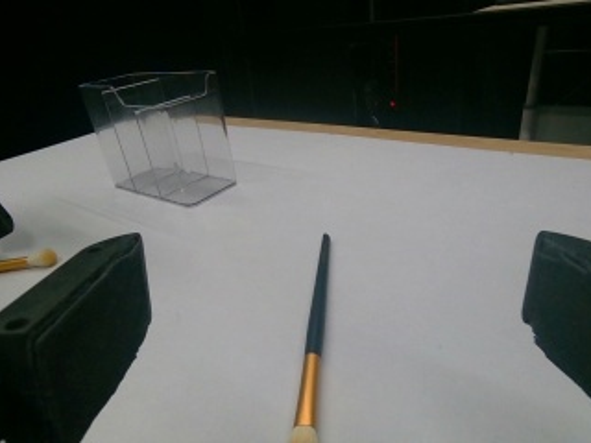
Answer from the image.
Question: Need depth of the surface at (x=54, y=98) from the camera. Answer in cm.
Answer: That's 71.6 centimetres.

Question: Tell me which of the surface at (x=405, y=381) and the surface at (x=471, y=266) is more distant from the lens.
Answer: The surface at (x=471, y=266) is further.

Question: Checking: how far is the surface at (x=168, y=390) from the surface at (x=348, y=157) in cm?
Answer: I'd say 29.5 centimetres.

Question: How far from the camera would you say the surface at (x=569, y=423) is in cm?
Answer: Its depth is about 14.0 centimetres.

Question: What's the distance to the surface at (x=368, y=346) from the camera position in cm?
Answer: The camera is 18.4 centimetres from the surface at (x=368, y=346).

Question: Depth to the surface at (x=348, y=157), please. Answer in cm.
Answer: It's 41.1 centimetres away.

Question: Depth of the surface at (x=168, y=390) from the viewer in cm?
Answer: Depth: 17.5 centimetres.

